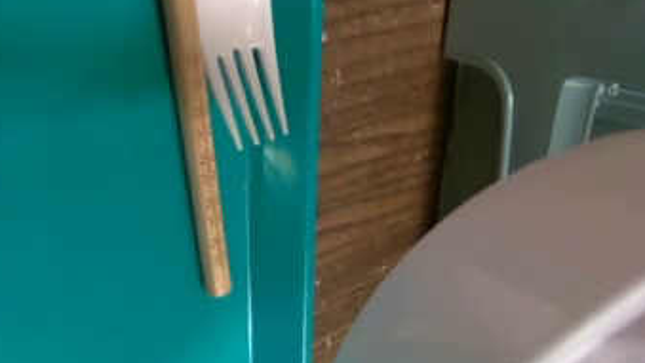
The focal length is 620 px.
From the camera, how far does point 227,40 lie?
0.161m

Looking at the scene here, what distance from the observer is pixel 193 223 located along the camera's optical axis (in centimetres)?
17.4

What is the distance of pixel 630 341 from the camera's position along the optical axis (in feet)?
0.380

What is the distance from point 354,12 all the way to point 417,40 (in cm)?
4.7

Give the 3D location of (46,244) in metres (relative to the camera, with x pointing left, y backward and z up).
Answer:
(0.061, -0.140, -0.014)

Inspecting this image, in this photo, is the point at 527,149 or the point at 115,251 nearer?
the point at 115,251

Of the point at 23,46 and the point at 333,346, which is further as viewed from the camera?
the point at 333,346

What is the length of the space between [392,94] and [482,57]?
45 millimetres

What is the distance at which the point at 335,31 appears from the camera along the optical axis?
212 mm

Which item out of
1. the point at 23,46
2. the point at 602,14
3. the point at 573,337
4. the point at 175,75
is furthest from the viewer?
the point at 602,14

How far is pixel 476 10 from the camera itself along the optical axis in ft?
0.858

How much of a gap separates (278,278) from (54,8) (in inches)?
4.15

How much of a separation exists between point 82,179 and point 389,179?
14.9 cm

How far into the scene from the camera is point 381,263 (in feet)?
0.925

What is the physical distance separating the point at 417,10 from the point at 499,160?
0.075 meters

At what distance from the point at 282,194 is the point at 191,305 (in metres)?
0.043

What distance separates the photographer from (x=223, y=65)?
164 mm

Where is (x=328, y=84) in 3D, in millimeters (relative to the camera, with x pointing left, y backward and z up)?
(-2, -217, 33)

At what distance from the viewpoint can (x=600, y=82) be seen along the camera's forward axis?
24.1 cm

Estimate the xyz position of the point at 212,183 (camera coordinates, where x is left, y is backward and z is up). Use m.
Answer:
(0.029, -0.169, -0.001)

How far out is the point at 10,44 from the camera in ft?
0.409

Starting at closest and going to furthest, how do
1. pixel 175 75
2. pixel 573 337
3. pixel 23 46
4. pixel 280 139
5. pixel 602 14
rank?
pixel 573 337
pixel 23 46
pixel 175 75
pixel 280 139
pixel 602 14

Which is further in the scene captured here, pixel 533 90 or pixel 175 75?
pixel 533 90
